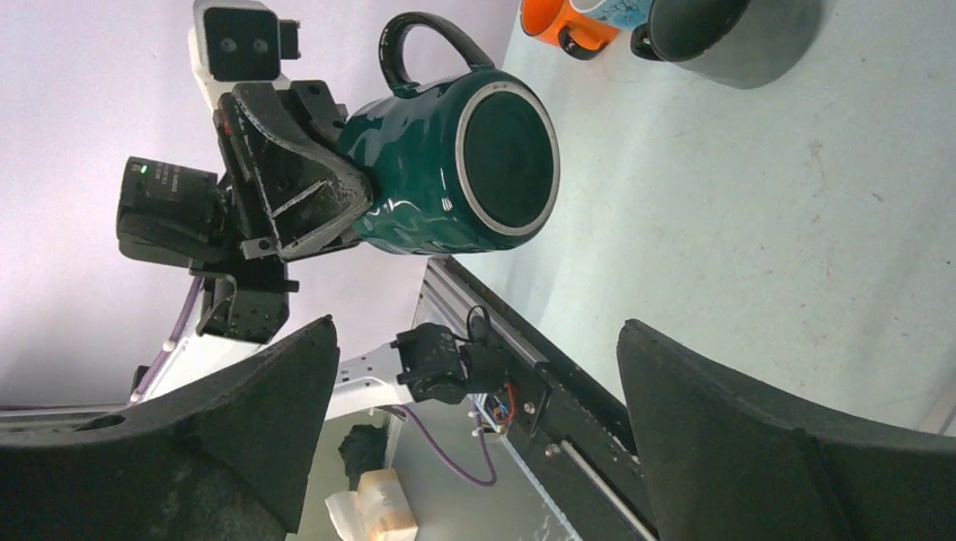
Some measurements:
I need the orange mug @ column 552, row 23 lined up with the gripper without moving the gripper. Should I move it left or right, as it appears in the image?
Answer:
left
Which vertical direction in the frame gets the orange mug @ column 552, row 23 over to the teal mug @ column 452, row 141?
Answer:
down
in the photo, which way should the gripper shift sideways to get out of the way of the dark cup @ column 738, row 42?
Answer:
left
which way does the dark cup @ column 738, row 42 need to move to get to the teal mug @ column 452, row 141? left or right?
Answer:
left
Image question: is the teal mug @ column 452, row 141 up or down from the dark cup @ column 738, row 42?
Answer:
down
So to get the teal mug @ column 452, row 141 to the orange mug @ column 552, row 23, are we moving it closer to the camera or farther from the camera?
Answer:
farther
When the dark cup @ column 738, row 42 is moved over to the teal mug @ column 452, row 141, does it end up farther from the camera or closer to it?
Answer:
closer
